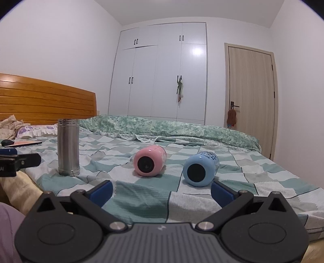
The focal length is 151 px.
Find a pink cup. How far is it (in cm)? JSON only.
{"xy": [149, 160], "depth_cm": 39.3}
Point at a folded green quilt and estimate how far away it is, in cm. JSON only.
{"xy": [171, 129], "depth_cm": 117.8}
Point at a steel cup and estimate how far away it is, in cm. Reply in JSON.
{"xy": [68, 147], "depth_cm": 32.8}
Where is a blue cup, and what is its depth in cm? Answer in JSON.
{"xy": [200, 168], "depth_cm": 34.5}
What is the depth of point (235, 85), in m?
2.030
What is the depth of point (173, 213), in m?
0.184
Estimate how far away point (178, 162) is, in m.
0.574
